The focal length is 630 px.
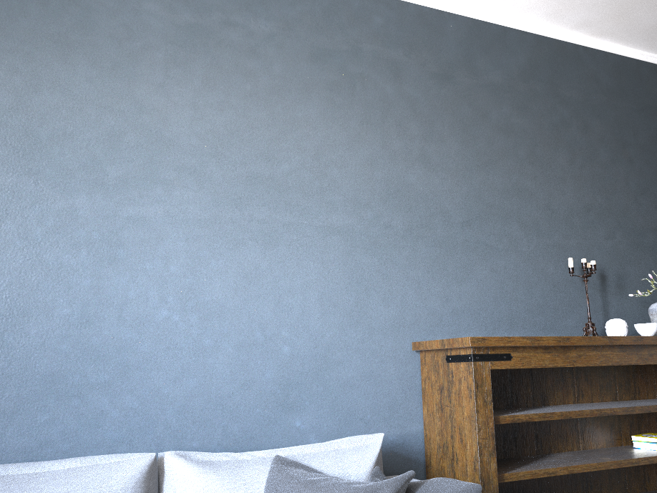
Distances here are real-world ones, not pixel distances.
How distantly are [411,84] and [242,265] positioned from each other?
1324 mm

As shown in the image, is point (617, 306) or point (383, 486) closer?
point (383, 486)

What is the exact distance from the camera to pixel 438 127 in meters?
3.27

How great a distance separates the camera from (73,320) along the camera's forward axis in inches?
94.7

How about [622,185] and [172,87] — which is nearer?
[172,87]

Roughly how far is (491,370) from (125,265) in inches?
69.6

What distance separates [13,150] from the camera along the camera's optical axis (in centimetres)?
243

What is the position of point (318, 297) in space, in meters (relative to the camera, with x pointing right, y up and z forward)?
(-0.05, -0.23, 2.82)

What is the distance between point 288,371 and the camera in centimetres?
271

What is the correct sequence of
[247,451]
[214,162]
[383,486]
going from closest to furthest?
[383,486], [247,451], [214,162]

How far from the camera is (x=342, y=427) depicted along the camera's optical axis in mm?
2758

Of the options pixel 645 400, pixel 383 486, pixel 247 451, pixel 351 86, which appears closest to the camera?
pixel 383 486

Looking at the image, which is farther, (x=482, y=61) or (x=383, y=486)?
(x=482, y=61)

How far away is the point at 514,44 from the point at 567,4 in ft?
1.12

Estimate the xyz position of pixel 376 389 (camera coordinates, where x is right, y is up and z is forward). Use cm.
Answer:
(21, -65, 286)

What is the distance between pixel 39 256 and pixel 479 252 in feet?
6.68

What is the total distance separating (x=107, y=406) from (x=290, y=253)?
97cm

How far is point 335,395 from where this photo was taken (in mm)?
2772

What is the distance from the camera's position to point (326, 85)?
3.05 m

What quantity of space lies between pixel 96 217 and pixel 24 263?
31cm

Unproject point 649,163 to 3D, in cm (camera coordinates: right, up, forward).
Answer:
(198, 51, 389)

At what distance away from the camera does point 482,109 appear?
342cm

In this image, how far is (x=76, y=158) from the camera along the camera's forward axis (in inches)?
99.2
